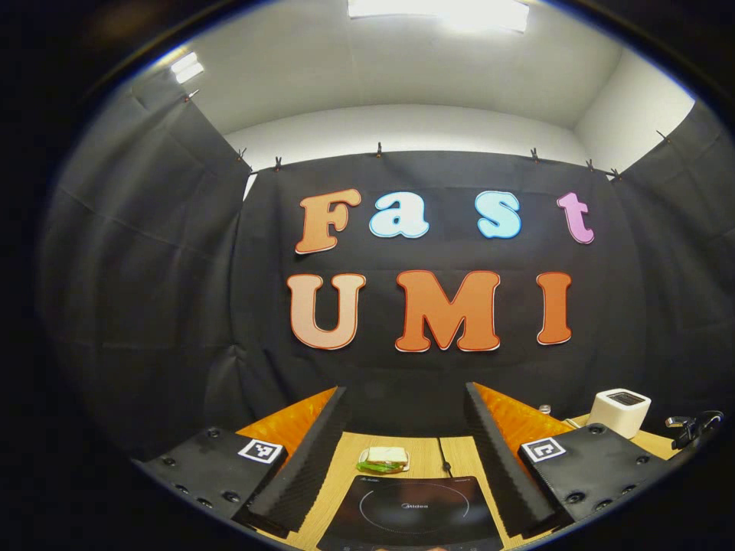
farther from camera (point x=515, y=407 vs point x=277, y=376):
point x=277, y=376
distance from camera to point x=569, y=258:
64.3 cm
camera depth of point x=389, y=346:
73.6 cm
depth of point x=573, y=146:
142.0 cm
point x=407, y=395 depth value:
69.8 cm
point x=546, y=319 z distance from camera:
63.7 cm
